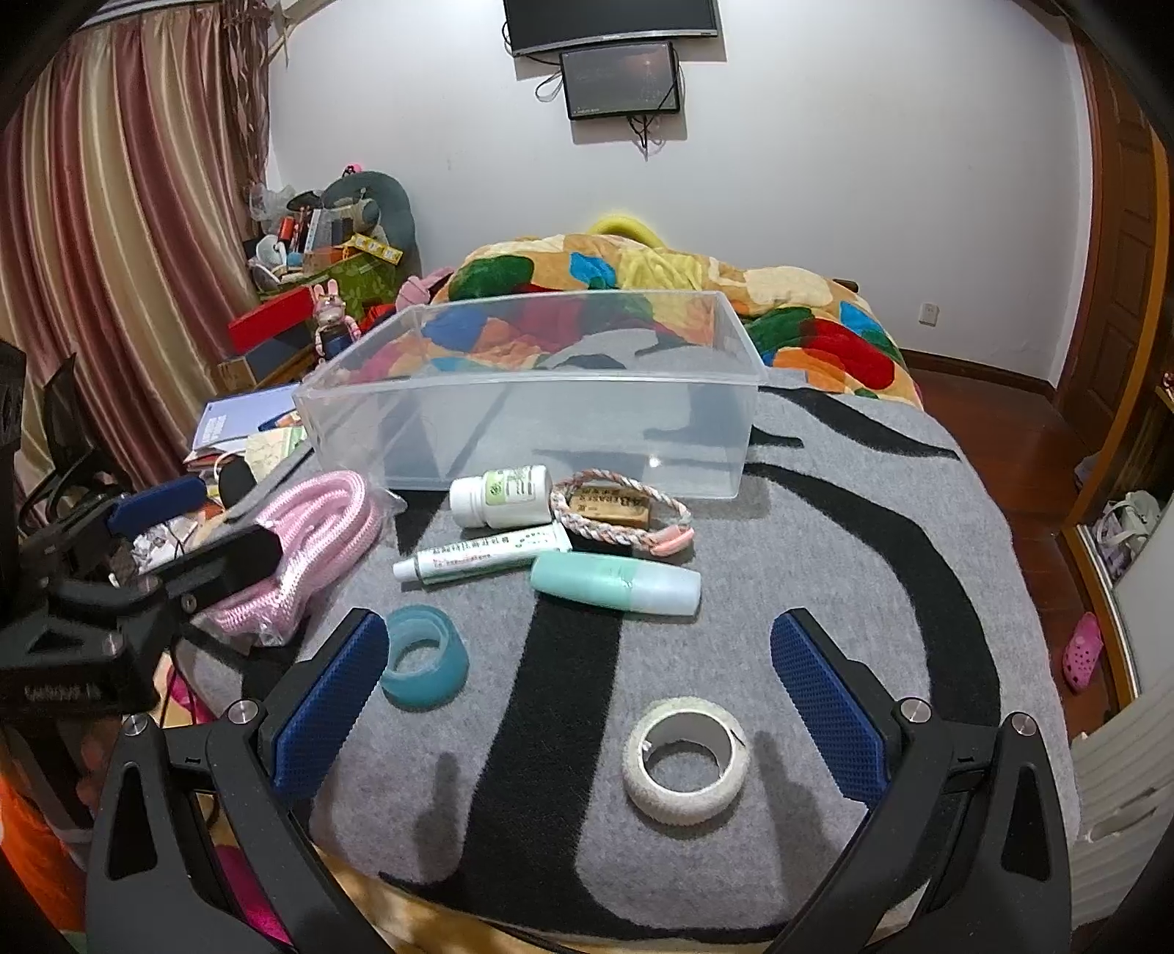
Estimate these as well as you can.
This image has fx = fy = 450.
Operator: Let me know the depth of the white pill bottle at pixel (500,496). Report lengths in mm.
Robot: 214 mm
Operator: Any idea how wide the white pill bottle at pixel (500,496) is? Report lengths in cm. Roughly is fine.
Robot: 3 cm
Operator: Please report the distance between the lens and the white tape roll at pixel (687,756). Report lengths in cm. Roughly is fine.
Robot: 13 cm
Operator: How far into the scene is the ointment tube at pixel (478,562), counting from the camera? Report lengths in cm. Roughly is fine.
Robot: 20 cm
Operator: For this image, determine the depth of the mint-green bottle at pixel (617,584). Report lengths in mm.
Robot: 180 mm
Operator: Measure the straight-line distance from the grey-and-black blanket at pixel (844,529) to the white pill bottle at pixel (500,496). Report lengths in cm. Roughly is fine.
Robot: 17 cm
